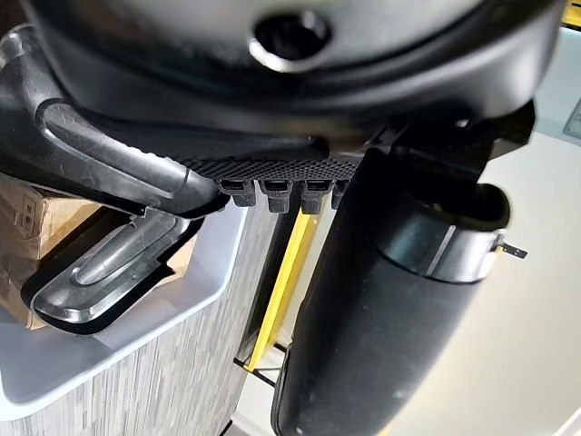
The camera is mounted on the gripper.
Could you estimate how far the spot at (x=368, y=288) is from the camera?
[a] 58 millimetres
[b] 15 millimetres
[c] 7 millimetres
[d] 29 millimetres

[a] 58 millimetres

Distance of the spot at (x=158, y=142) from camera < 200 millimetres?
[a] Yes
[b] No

[a] Yes

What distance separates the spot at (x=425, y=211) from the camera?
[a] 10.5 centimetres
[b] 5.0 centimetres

[b] 5.0 centimetres

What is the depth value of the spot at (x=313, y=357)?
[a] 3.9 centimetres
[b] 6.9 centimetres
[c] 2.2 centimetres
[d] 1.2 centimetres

[b] 6.9 centimetres

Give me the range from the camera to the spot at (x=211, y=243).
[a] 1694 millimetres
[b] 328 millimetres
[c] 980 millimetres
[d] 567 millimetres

[d] 567 millimetres

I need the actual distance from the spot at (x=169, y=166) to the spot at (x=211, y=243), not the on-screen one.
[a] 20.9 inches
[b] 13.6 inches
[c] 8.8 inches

[c] 8.8 inches

